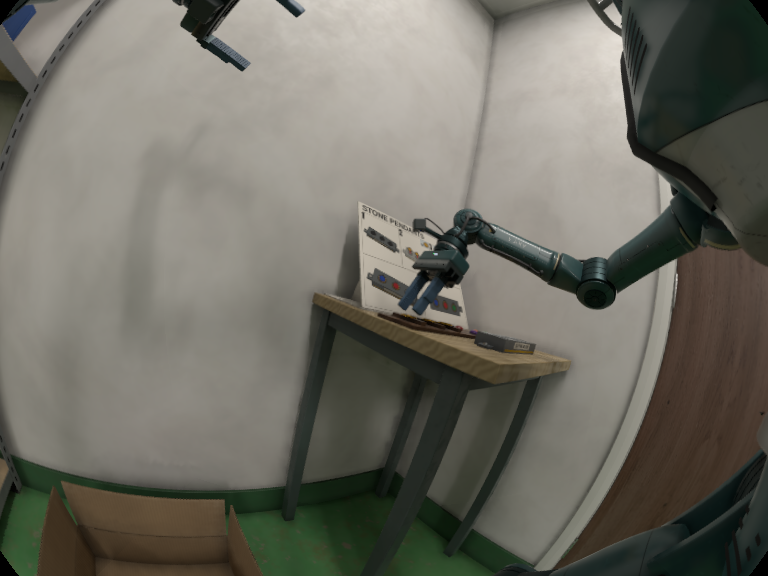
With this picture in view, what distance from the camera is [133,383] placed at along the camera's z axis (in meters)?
0.45

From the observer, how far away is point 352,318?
573 millimetres

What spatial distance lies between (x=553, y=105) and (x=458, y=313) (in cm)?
92.3

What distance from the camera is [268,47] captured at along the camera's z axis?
507 millimetres

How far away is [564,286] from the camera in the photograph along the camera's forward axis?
18.74 inches

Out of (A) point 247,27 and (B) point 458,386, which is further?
(A) point 247,27

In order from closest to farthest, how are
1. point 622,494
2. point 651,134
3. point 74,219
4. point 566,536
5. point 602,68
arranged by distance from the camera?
point 651,134, point 74,219, point 622,494, point 566,536, point 602,68

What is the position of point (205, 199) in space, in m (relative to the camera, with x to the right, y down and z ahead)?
(-0.402, -0.199, 0.521)

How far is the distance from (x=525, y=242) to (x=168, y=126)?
816 millimetres

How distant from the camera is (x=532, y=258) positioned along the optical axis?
491mm

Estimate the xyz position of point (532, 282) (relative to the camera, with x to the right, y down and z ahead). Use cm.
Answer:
(47.3, -1.8, 80.7)

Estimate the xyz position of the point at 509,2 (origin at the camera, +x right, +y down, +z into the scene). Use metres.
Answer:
(0.748, -1.701, 0.917)

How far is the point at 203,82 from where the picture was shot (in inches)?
17.35

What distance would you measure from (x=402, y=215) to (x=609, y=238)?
661mm

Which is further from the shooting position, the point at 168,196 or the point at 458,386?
the point at 168,196

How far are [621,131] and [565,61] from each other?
0.49m

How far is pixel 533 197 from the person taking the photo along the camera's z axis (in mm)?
849

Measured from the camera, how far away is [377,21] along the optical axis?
0.68m

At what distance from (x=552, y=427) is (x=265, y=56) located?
1.30 metres

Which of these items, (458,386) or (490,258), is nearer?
(458,386)

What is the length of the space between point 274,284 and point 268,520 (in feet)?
2.63

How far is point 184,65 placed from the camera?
39.5cm

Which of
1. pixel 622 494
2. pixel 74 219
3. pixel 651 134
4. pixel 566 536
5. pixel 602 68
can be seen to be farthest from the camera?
pixel 602 68
